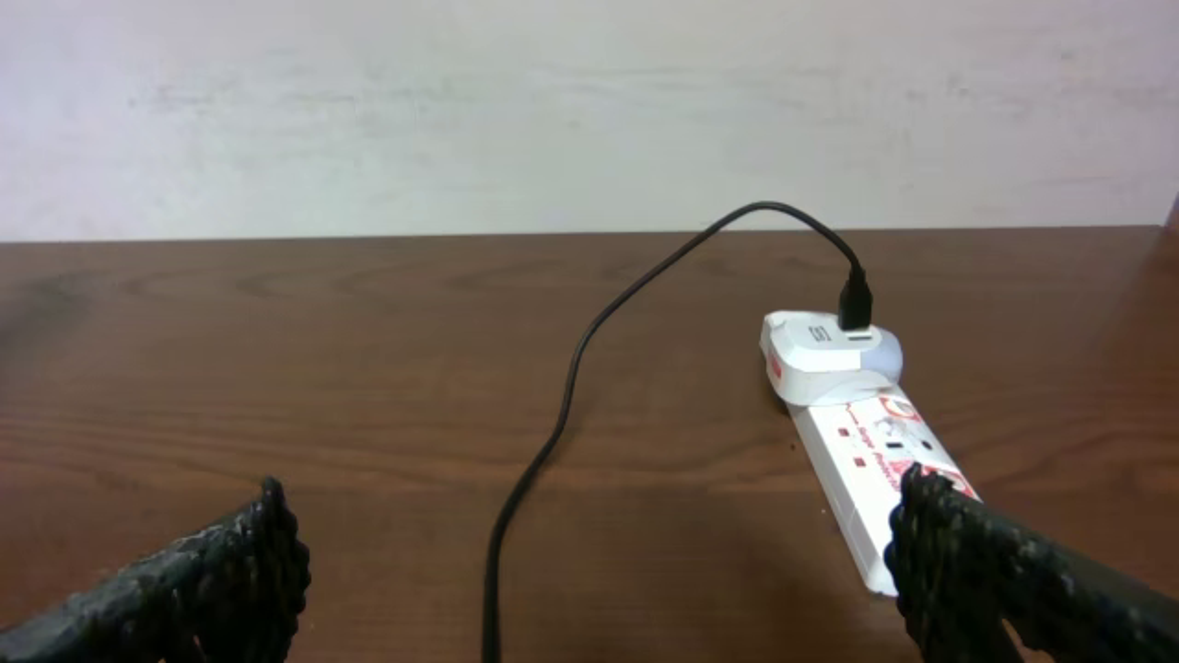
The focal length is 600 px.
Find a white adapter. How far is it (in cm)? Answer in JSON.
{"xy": [833, 367], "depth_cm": 32.2}
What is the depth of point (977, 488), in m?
0.31
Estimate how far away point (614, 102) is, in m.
0.55
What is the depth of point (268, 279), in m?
0.55
